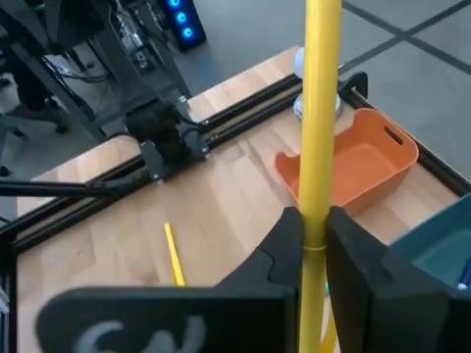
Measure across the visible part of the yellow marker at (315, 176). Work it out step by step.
True size ≈ 1.0 cm
Opposite edges: (299, 175), (332, 177)
Size in pixels = √((332 − 299)² + (177 − 175)²) = 33 px
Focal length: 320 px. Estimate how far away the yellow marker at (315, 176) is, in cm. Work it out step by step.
Distance = focal length × true size / size in pixels = 320 × 1.0 / 33 = 9.7 cm
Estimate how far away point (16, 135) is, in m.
2.142
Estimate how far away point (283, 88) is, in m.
0.712
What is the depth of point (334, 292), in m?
0.088
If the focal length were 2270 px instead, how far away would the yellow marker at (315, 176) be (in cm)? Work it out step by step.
Distance = focal length × true size / size in pixels = 2270 × 1.0 / 33 = 68.8 cm
